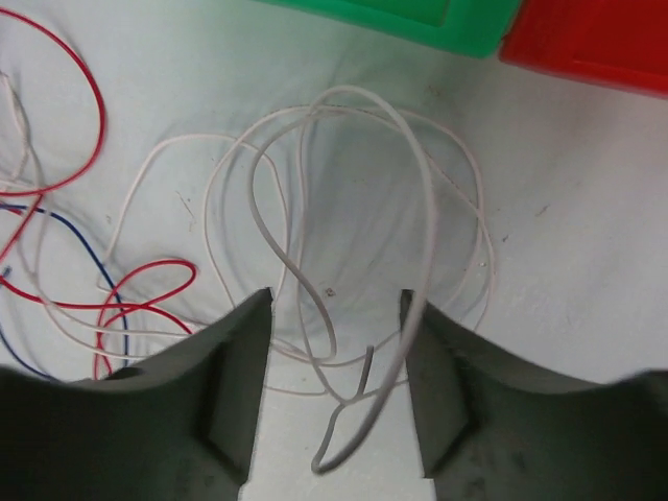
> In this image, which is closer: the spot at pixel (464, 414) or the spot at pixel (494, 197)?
spot at pixel (464, 414)
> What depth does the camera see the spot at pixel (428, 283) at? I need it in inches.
6.5
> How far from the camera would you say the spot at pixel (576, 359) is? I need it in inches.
6.4
